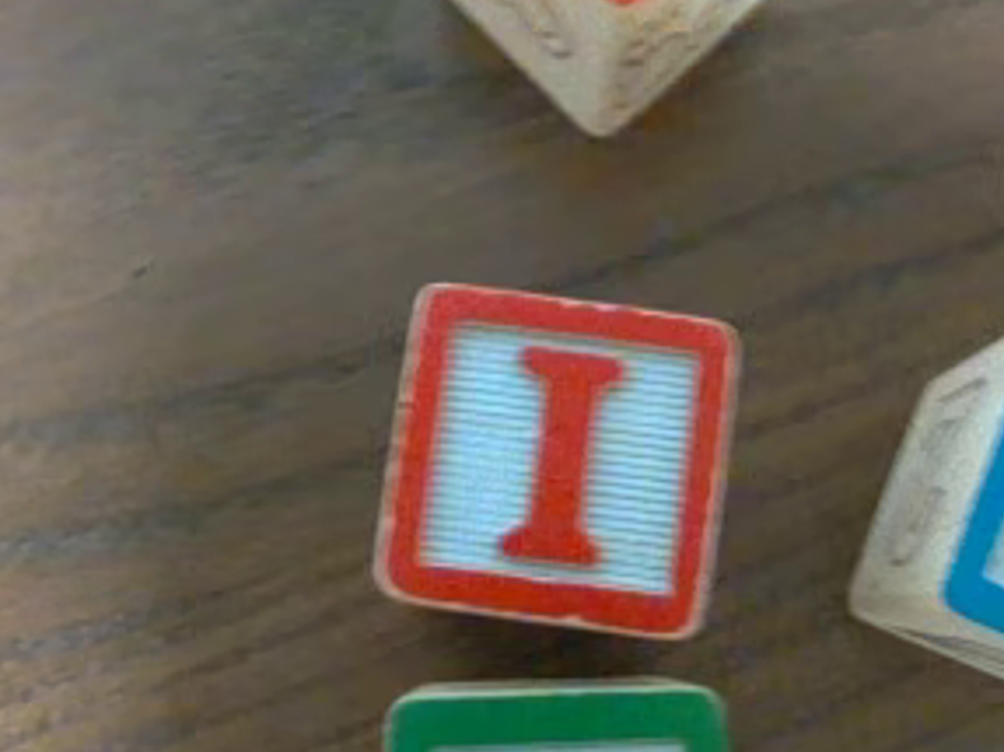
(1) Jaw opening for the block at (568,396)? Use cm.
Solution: Approx. 3.0 centimeters
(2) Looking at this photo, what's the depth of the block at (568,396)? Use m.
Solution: Approx. 0.104 meters
